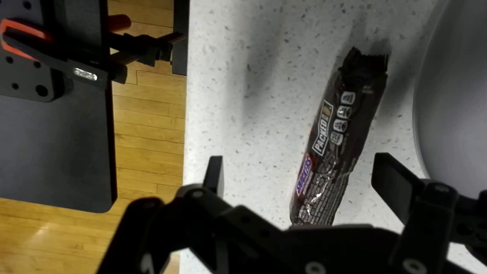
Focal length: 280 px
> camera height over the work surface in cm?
The camera is at 18.2 cm.
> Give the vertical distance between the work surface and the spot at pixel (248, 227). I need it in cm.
Its height is 11.8 cm.
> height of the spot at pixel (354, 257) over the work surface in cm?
Its height is 12.4 cm.
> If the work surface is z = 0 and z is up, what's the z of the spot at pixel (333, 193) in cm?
Its height is 2.8 cm.
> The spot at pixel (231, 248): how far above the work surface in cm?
It's 11.6 cm up.
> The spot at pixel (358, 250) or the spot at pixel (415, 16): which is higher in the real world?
The spot at pixel (358, 250) is higher.
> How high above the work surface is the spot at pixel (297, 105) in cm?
It's 0.0 cm up.
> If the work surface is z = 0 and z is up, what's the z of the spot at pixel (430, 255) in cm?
It's 12.8 cm up.
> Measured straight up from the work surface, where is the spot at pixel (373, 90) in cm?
Its height is 2.2 cm.
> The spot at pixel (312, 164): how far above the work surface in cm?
It's 2.0 cm up.
